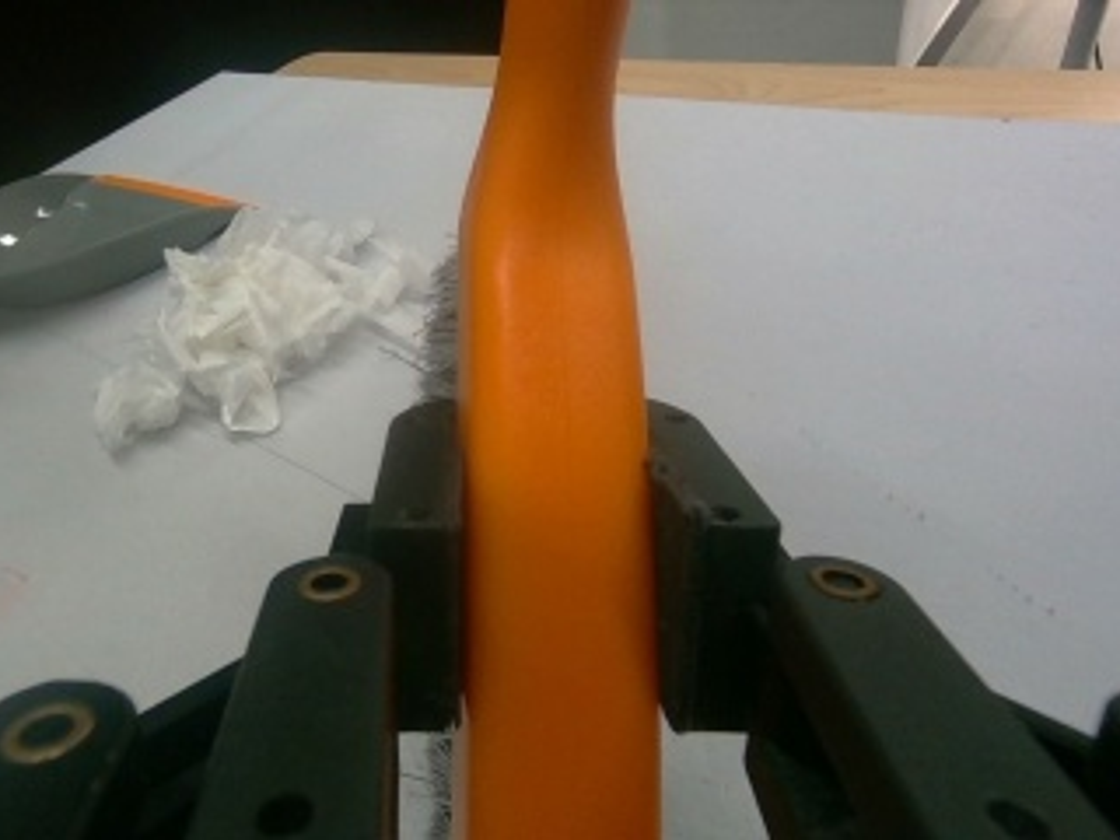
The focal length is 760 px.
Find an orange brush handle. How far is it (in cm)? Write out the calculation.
Position in the image: (561, 666)
Edges: (463, 420), (642, 420)
Span in pixels = 642 - 463 = 179 px
Actual span ≈ 2.1 cm
Distance = focal length * actual span / span in pixels = 760 * 2.1 / 179 = 8.9 cm
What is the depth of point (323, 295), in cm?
31.9
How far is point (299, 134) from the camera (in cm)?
51.5
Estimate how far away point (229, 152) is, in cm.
52.0
